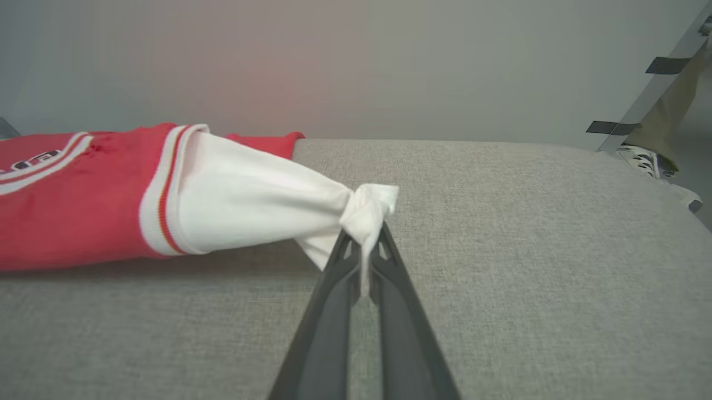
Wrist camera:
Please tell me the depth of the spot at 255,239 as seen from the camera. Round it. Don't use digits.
Eleven centimetres.

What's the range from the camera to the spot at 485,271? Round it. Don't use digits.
Sixteen centimetres.

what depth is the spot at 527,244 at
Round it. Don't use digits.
Seventeen centimetres.

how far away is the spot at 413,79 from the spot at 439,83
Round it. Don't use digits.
Four centimetres.

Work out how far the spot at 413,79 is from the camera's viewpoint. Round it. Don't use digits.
Thirty-seven centimetres.

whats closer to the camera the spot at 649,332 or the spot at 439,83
The spot at 649,332.

